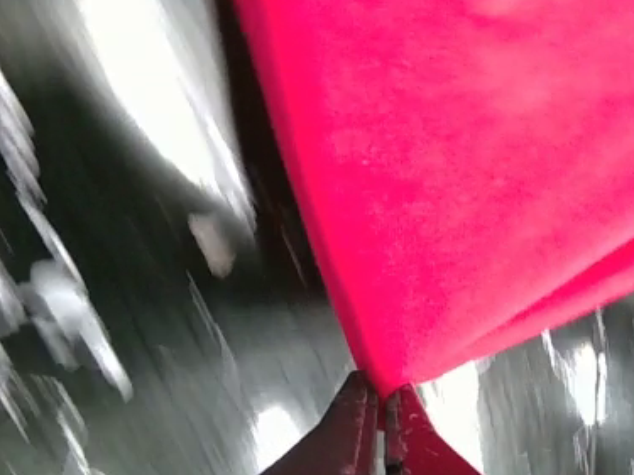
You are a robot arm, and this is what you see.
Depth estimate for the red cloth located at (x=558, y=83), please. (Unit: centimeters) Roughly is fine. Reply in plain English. The estimated depth of the red cloth located at (x=558, y=83) from the camera is 16 cm.
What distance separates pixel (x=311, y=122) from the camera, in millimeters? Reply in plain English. The estimated depth of pixel (x=311, y=122) from the camera is 142 mm.
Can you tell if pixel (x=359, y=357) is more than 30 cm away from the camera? no
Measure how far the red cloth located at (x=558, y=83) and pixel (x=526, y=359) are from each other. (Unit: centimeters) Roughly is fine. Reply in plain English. The estimated distance from pixel (x=526, y=359) to the red cloth located at (x=558, y=83) is 9 cm.
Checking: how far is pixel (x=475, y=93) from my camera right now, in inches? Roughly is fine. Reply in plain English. The distance between the lens and pixel (x=475, y=93) is 6 in.
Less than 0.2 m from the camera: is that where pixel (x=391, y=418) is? yes
